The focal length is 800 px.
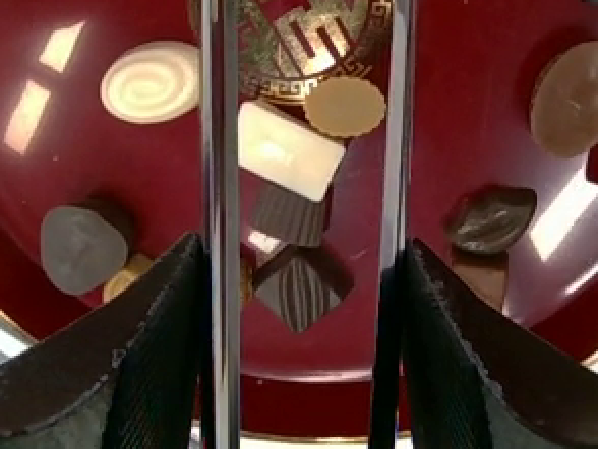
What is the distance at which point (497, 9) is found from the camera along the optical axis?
246 millimetres

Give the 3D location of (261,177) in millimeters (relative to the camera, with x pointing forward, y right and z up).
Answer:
(270, -13, 16)

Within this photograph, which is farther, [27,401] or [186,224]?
[186,224]

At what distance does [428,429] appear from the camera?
0.105 meters

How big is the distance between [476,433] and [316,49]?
0.664ft

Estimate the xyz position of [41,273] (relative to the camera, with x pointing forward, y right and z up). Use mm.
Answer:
(302, -96, -18)

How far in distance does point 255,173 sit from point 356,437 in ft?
0.319

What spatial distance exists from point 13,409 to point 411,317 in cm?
6.4

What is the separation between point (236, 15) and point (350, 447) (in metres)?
0.168

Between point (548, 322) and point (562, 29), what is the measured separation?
0.324 ft

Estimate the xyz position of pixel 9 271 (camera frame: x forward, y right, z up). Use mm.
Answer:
(296, -106, -17)

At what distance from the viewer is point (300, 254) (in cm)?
27.1

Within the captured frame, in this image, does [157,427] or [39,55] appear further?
[39,55]

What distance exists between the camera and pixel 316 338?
295mm

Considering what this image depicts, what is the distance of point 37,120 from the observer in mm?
287

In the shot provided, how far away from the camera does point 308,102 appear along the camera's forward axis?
0.250m

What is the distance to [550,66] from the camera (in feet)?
0.767

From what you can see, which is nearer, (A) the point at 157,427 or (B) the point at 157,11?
(A) the point at 157,427

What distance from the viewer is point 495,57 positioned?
0.251 meters

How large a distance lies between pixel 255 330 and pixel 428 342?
195mm

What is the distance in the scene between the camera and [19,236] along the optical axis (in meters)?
0.302

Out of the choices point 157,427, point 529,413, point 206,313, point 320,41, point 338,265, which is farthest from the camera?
point 338,265

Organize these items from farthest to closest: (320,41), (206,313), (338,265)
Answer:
(338,265) > (320,41) > (206,313)
